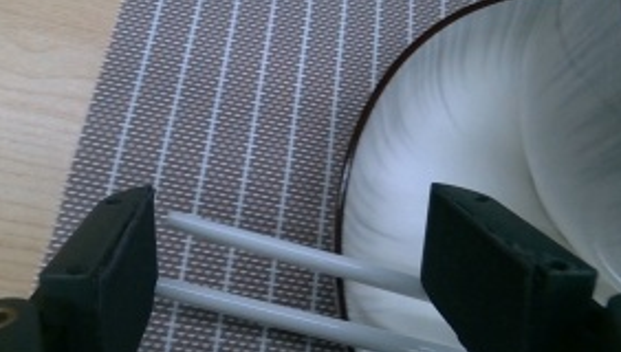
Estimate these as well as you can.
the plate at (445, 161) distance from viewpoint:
16 centimeters
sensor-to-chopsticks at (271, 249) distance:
12 centimeters
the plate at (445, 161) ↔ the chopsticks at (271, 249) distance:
7 centimeters
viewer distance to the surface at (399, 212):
15 centimeters
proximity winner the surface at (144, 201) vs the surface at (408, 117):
the surface at (144, 201)
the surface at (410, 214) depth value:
15 centimeters
